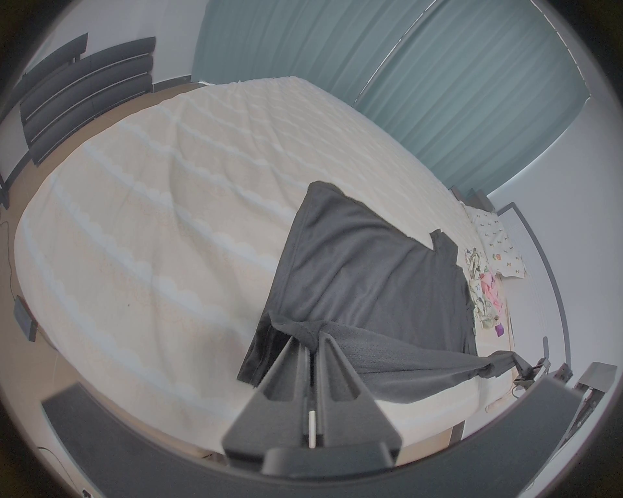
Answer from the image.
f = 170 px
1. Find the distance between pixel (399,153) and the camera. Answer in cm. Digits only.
77.9
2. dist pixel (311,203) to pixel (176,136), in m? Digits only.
0.262
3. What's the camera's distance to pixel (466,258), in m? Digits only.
0.561
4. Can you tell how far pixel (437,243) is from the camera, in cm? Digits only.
41.4
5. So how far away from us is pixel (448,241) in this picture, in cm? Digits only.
45.0
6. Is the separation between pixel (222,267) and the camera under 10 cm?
No.
